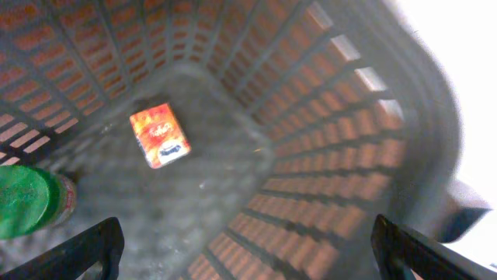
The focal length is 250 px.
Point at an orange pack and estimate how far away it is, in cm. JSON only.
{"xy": [163, 142], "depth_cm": 36.2}
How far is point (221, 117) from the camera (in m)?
0.421
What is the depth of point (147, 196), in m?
0.355
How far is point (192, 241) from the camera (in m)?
0.357
